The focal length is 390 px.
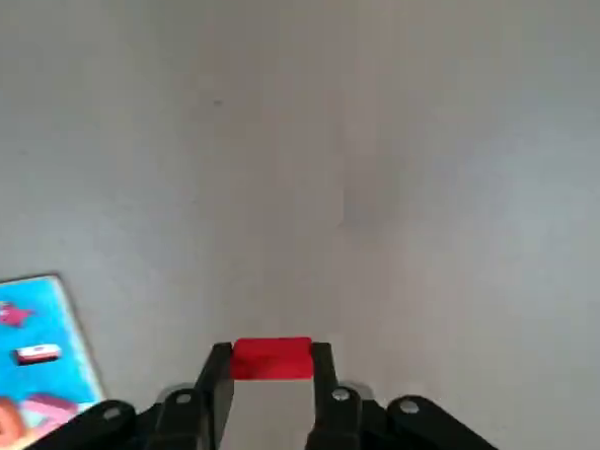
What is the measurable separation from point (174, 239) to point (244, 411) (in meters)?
0.133

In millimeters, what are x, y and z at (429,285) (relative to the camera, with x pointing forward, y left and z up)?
(246, -81, -38)

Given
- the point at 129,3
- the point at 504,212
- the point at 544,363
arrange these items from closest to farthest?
1. the point at 129,3
2. the point at 504,212
3. the point at 544,363

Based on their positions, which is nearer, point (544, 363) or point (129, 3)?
point (129, 3)

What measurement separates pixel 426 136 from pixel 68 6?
0.688ft

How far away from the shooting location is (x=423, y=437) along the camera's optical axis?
9.1 centimetres

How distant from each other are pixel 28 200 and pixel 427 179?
0.244 m

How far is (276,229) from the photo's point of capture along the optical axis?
0.788ft

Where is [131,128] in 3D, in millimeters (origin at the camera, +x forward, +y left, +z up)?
(227, 98, 57)

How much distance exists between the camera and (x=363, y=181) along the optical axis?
230 mm

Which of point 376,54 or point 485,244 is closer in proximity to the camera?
point 376,54

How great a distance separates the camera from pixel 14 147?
0.761 feet

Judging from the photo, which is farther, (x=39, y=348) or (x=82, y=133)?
(x=39, y=348)

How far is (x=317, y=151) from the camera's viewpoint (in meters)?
0.227

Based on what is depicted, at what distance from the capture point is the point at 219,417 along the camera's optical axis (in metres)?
0.120

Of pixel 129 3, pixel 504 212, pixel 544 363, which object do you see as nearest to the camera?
pixel 129 3

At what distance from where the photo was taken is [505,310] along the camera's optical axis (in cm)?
24.9

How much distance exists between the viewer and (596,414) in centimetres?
26.6

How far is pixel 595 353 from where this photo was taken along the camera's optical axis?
0.254 m

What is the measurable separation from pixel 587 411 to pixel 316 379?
9.91 inches

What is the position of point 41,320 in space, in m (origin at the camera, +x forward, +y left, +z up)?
(0.259, 0.173, -0.064)

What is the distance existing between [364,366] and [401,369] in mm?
25

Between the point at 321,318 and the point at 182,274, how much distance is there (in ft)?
0.308
